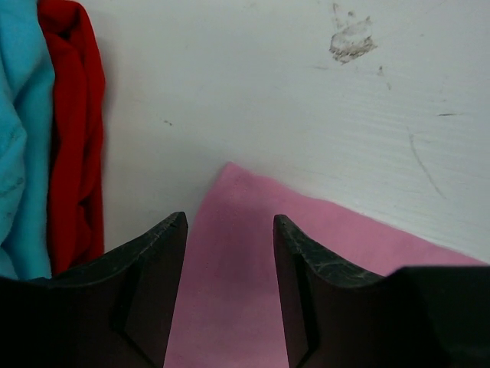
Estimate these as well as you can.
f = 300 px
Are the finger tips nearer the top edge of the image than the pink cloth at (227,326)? Yes.
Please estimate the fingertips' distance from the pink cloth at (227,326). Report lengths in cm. Something like 6.7 cm.
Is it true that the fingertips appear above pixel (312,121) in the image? No.
